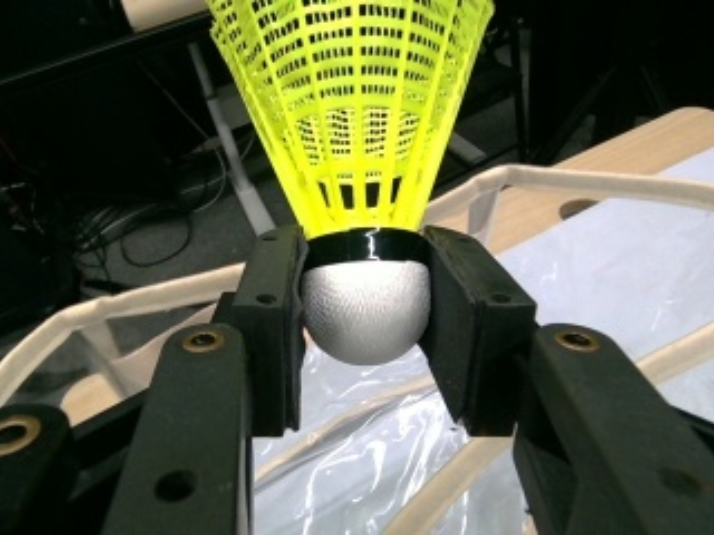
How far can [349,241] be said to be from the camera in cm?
9.6

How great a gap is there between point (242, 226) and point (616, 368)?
164.3 centimetres

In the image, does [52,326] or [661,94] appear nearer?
[52,326]

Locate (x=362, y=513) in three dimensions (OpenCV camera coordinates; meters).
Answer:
(0.003, 0.158, 0.309)

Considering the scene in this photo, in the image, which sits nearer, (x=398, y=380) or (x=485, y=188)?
(x=485, y=188)

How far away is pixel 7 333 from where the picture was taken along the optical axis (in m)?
1.370

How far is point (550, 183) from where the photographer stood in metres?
0.210

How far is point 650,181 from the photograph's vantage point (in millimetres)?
203

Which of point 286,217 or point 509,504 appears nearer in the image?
point 509,504

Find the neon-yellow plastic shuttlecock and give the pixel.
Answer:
[353,121]

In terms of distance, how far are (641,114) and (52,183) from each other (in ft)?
6.220

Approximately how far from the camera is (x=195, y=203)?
5.804 ft

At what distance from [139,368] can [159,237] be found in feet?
5.193

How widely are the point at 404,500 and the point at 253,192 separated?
1.508 metres

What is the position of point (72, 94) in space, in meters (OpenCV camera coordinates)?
(-0.855, -0.520, 1.400)

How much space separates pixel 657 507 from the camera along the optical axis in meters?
0.047

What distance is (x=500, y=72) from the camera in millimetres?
1294

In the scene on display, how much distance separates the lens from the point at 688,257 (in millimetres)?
423
